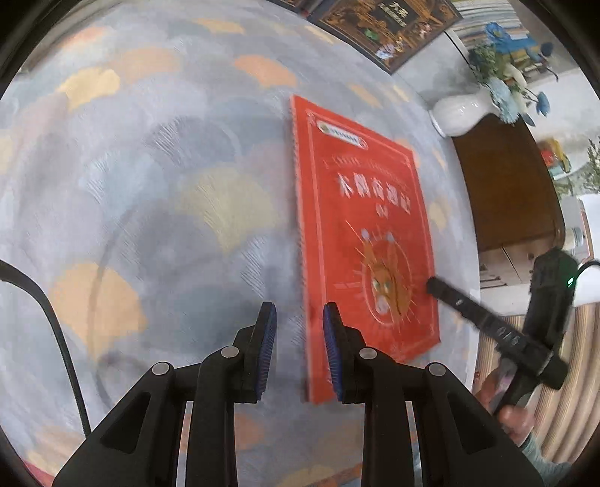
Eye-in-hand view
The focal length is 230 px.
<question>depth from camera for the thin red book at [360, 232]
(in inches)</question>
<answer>7 inches</answer>
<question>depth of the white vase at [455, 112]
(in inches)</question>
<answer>13 inches</answer>
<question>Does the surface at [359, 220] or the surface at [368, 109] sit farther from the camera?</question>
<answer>the surface at [368, 109]</answer>
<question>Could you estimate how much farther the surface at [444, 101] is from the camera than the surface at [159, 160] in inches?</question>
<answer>10 inches</answer>
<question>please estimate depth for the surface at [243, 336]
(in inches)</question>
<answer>4 inches</answer>
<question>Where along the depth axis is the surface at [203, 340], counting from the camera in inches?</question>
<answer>4 inches</answer>
